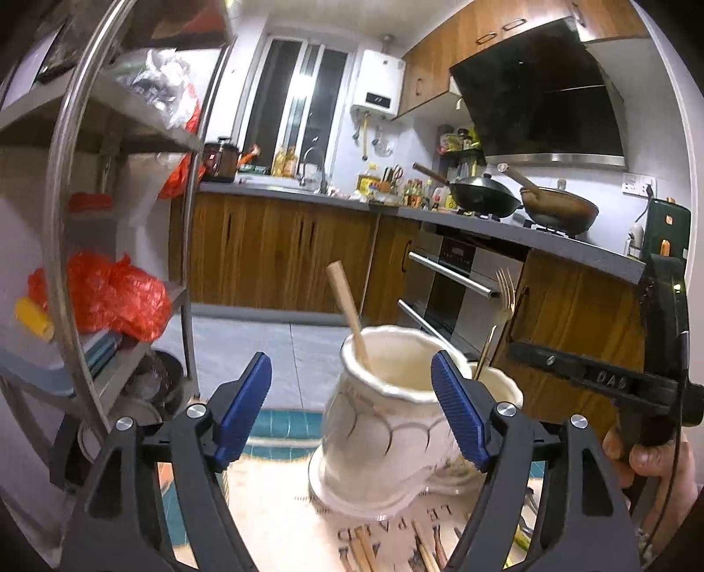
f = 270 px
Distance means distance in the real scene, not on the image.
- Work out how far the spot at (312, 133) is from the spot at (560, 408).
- about 2.22 meters
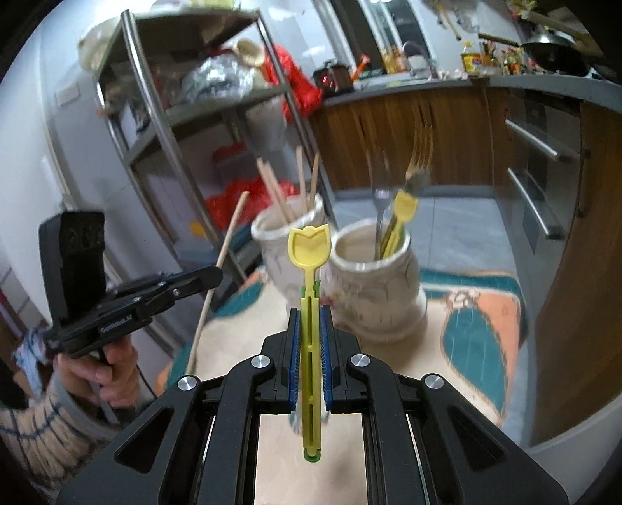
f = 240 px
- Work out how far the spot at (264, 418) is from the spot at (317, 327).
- about 0.18 meters
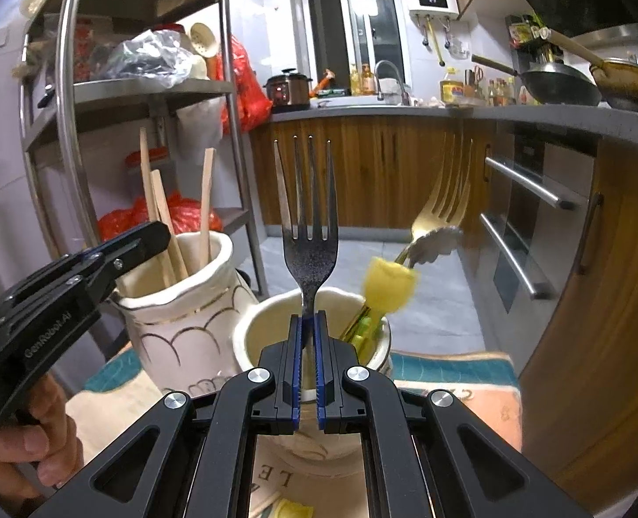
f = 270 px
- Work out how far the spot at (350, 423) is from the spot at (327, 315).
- about 0.09 meters
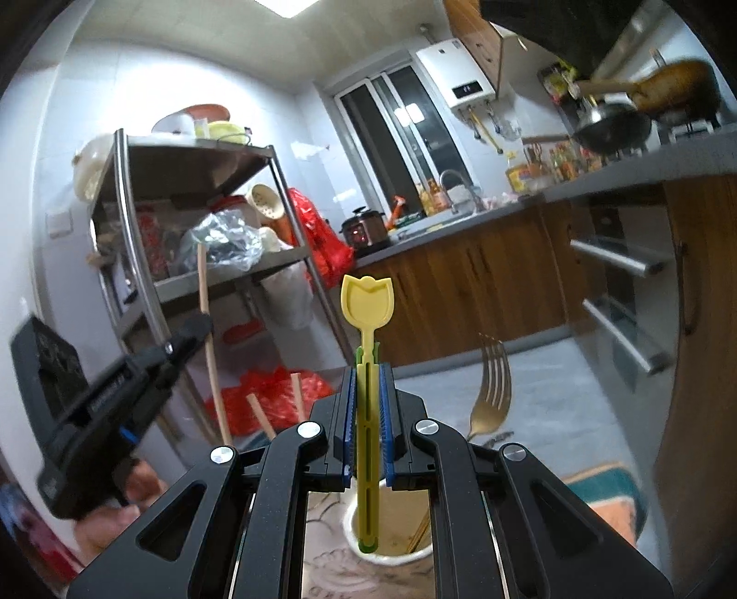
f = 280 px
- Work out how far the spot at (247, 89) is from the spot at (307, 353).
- about 1.68 meters
